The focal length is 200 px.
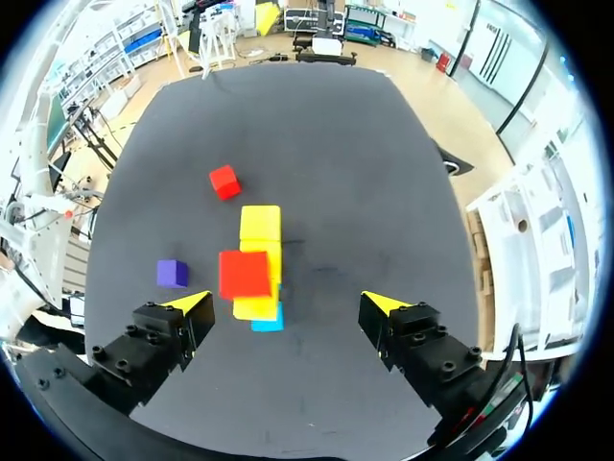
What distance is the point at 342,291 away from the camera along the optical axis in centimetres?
22.6

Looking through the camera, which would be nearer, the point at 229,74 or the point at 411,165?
the point at 411,165

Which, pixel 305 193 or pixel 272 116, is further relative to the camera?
pixel 272 116

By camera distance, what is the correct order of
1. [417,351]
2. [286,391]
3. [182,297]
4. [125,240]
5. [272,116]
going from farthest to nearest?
[272,116] → [125,240] → [182,297] → [286,391] → [417,351]

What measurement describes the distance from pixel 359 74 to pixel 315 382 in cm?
65.4

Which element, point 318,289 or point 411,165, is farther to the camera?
point 411,165

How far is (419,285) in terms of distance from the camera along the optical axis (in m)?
0.226

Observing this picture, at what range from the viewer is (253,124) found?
327mm

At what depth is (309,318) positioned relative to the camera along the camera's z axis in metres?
0.214

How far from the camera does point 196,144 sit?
0.310 m

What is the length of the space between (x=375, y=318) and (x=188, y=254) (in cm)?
23.5

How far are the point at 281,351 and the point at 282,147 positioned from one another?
28.6 cm

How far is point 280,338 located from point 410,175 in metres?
0.309

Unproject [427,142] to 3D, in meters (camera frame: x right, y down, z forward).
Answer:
(0.275, -0.167, 0.327)

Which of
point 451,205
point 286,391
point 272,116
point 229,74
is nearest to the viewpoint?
point 286,391

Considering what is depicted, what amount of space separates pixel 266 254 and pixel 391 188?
240 mm

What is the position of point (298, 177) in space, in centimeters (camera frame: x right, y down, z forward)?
(0.7, -6.6, 28.4)

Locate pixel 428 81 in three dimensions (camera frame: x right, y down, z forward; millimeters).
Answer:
(2093, -2217, 2031)

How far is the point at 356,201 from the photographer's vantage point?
0.888 feet

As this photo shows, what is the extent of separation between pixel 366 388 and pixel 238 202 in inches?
11.82

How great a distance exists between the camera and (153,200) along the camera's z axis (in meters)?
0.268

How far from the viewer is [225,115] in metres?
0.339

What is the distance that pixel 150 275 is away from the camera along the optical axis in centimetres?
22.5
